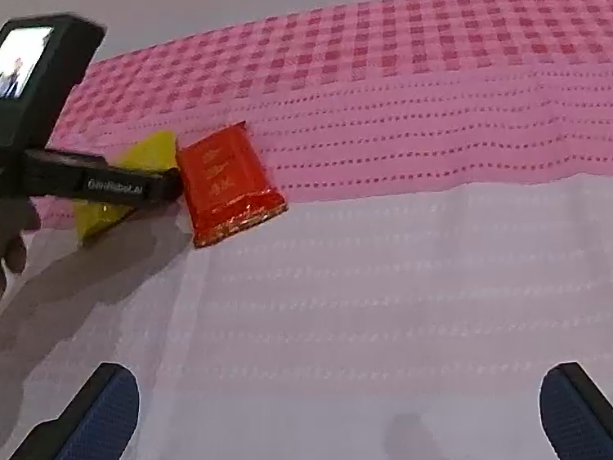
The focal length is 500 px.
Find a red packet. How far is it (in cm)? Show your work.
Pixel: (225, 184)
Edge pixels: (185, 200), (261, 166)
Apparent size = √((261 − 185)² + (200 − 166)²) = 83 px
Actual size ≈ 5.5 cm
Distance from the camera = focal length × actual size / apparent size = 500 × 5.5 / 83 = 33.1 cm
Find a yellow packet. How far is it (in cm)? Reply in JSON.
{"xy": [152, 154], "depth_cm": 36.1}
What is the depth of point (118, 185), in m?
0.282
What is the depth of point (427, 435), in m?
0.199
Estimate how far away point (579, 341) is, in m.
0.211
